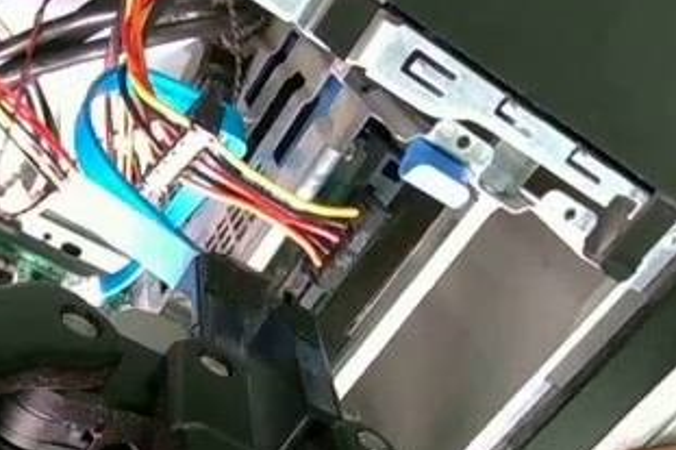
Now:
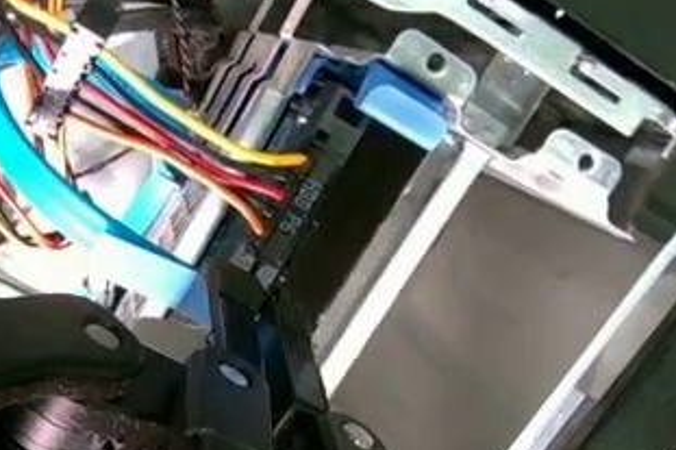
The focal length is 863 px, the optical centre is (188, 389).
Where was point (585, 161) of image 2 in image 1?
[570, 213]
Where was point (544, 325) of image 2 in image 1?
[524, 302]
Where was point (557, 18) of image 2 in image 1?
[560, 127]
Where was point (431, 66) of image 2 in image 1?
[460, 144]
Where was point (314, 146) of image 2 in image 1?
[364, 200]
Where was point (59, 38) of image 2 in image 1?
[178, 126]
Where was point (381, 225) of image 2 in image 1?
[409, 253]
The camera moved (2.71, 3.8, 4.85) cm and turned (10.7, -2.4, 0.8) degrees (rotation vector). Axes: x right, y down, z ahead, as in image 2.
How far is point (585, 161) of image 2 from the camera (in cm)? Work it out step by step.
Match in image 1: (570, 213)
Lens distortion: small
With the camera's turn undone = (570, 213) rotated by (-10.7, 2.4, -0.8) degrees = (604, 369)
Disparity in y = 369 − 161 = 208 px
Pixels from centre = 369 − 389 = -20 px
Depth = (focal length × move down − pixels from centre × move ahead) / disparity = (863 × 3.8 − (-20) × 4.85) / 208 = (3279.4 − (-97)) / 208 = 3376.4 / 208 = 16.2 cm
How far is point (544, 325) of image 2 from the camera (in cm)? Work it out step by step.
Match in image 1: (524, 302)
Lens distortion: small
With the camera's turn undone = (524, 302) rotated by (-10.7, 2.4, -0.8) degrees = (566, 459)
Disparity in y = 459 − 325 = 134 px
Pixels from centre = 459 − 389 = 70 px
Depth = (focal length × move down − pixels from centre × move ahead) / disparity = (863 × 3.8 − 70 × 4.85) / 134 = (3279.4 − 339.5) / 134 = 2939.9 / 134 = 21.9 cm
